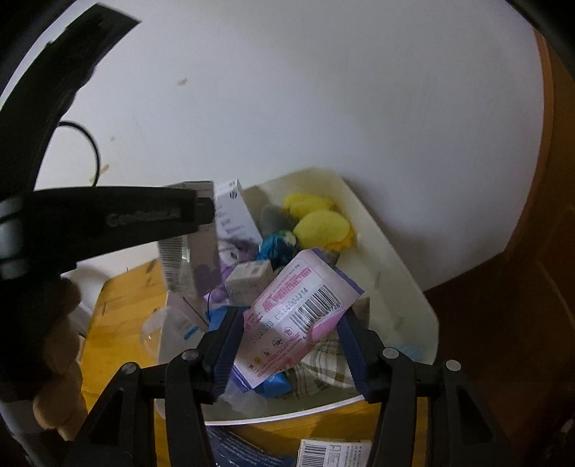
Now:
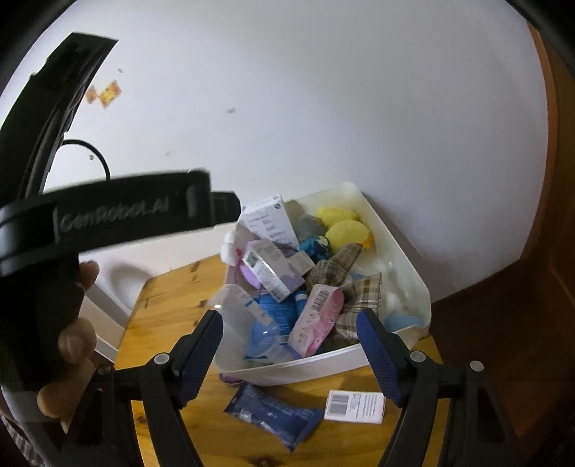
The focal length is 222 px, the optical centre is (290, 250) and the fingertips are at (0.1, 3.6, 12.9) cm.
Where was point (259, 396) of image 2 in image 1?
[218, 437]
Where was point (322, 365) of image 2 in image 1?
[291, 411]
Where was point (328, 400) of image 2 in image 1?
[300, 450]
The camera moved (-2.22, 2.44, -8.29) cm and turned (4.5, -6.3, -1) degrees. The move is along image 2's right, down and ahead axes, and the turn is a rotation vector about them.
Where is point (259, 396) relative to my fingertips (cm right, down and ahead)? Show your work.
In image 1: (218, 437)
Lens distortion: too large to triangulate
Depth by eye ≈ 23.9 cm
Right of the camera ≈ -4.0 cm
Down from the camera ≈ 18.8 cm
Offset = (right, down, depth) − fingertips = (-4.0, 18.8, 23.9) − (0.1, 3.6, 12.9) = (-4.1, 15.2, 11.0) cm
Between the fingers? no
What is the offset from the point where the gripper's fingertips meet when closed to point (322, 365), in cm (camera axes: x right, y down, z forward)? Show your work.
In image 1: (291, 411)
Lens distortion: too large to triangulate
Depth by eye ≈ 21.8 cm
Right of the camera ≈ 3.5 cm
Down from the camera ≈ 12.5 cm
Offset = (right, down, depth) − fingertips = (3.5, 12.5, 21.8) − (0.1, 3.6, 12.9) = (3.4, 8.9, 8.9) cm
Between the fingers? no
